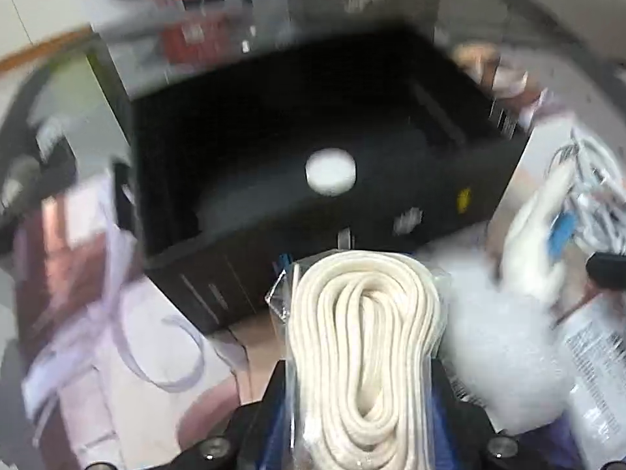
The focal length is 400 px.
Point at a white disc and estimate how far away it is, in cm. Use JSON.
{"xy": [330, 170], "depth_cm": 23.7}
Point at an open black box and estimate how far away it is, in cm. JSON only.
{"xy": [428, 219], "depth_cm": 19.1}
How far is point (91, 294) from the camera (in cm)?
20.0
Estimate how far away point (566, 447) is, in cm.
16.7
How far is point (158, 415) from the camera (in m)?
0.170
